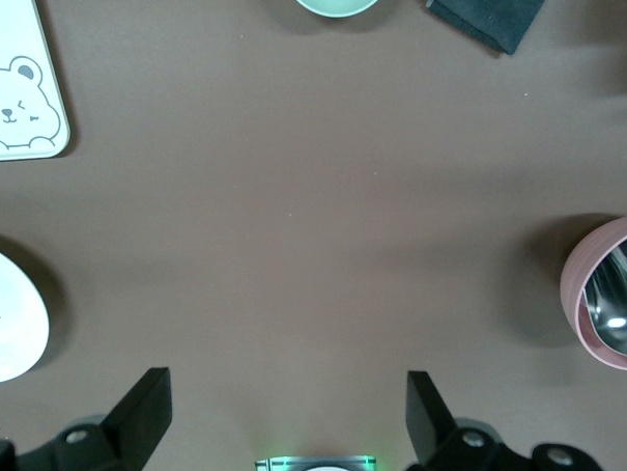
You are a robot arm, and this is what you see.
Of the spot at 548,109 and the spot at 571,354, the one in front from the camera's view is the spot at 548,109.
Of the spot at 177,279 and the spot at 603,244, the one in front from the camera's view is the spot at 603,244.
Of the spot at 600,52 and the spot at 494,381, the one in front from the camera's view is the spot at 600,52.
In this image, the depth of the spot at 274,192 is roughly 49.6cm.
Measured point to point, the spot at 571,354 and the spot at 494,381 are 11.5cm apart.
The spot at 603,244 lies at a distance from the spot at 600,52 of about 21.5cm.
